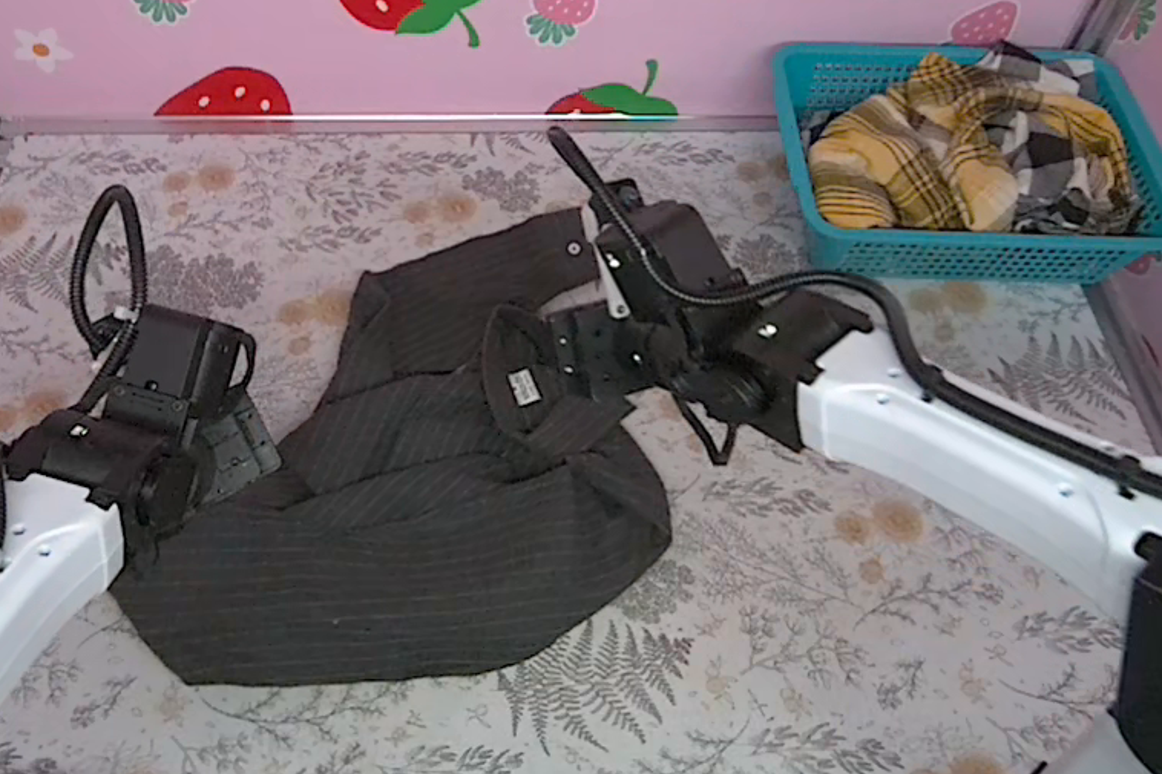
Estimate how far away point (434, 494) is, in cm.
91.2
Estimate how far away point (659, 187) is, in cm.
118.4
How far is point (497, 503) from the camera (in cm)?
91.2
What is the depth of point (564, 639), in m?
0.878
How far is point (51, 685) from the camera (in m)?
0.858
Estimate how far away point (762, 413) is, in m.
0.616
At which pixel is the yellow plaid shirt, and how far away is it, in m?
(862, 158), 1.052 m
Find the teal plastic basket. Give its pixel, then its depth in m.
(810, 77), 1.176 m
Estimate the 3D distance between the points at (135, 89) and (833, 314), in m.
0.853
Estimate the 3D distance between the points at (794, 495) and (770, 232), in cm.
29.8
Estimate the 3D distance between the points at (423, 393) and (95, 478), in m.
0.427
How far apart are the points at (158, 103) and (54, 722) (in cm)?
65.9
